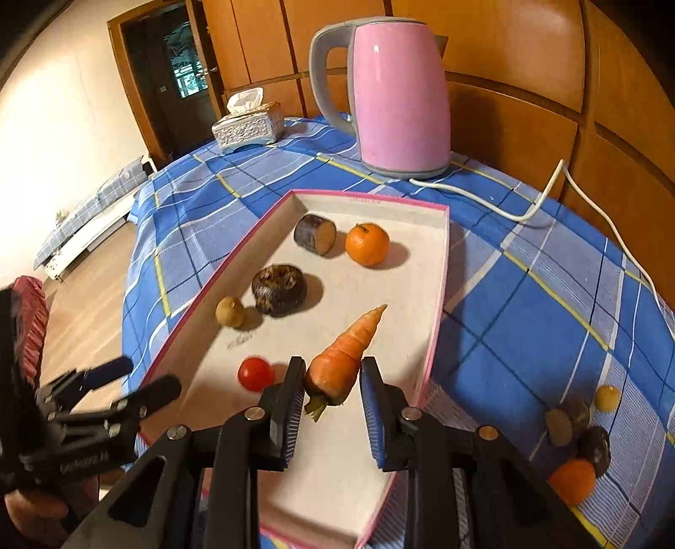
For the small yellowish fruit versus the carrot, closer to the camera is the carrot.
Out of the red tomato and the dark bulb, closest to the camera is the red tomato.
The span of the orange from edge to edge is 3.9 centimetres.
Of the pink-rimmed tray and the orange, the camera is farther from the orange.
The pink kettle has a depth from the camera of 25.6 centimetres.
